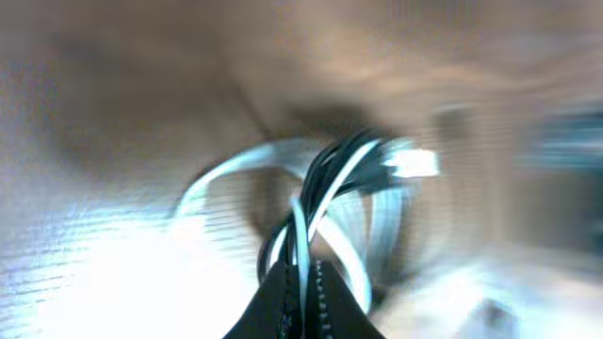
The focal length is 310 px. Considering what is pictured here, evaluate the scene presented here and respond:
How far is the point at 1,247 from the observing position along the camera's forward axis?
0.12 meters

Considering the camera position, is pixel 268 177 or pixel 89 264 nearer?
pixel 89 264

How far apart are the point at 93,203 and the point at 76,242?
0.02 meters

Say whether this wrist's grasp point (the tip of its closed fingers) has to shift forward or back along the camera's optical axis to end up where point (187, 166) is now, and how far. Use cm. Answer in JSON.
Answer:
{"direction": "forward", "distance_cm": 5.8}

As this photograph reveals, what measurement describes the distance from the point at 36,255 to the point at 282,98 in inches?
5.32

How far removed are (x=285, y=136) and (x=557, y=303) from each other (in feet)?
1.35

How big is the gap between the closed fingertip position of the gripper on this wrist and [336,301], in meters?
0.03

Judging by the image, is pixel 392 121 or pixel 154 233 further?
pixel 392 121

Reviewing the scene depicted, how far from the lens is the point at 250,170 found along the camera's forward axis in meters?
0.17

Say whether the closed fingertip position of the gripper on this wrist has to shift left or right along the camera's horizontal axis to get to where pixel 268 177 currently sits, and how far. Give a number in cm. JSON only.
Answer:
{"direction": "left", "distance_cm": 1.9}

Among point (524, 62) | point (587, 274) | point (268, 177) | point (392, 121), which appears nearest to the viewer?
point (268, 177)

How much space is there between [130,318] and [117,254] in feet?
0.11

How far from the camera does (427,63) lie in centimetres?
22.1

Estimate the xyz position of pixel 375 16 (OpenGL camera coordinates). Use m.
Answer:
(0.046, 0.099, -0.196)

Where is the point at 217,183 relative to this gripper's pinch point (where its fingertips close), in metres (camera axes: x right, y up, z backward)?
(-0.045, 0.027, -0.066)

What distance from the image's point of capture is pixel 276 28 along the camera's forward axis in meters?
0.17

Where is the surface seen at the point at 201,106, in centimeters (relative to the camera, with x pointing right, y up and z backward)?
(-5.1, 3.2, -15.3)

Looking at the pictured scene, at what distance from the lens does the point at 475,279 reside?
0.925ft

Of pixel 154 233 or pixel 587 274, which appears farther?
pixel 587 274

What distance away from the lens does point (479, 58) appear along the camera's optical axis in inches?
9.77

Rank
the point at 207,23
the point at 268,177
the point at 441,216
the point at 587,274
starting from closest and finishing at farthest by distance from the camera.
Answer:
the point at 207,23 → the point at 268,177 → the point at 441,216 → the point at 587,274

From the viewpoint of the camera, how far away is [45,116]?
0.12 meters

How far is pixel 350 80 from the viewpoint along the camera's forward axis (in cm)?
19.3

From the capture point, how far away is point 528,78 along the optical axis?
0.28 m

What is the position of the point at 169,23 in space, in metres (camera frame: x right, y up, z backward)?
(-0.063, 0.069, -0.142)

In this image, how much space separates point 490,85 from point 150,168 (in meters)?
0.27

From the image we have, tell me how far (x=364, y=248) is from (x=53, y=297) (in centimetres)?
17.3
